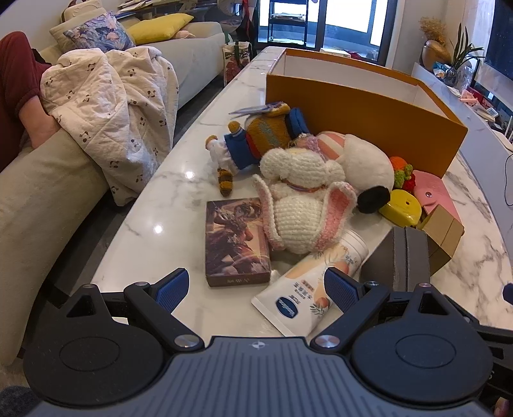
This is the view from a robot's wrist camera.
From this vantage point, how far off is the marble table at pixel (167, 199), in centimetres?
~28.5 cm
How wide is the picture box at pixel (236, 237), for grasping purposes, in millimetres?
~57 mm
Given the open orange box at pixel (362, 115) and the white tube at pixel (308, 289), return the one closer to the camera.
The white tube
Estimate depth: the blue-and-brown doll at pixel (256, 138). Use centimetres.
~26.9 cm
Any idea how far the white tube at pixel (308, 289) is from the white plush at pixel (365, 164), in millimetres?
~147 mm
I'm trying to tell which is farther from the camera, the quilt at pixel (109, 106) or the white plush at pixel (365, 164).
The quilt
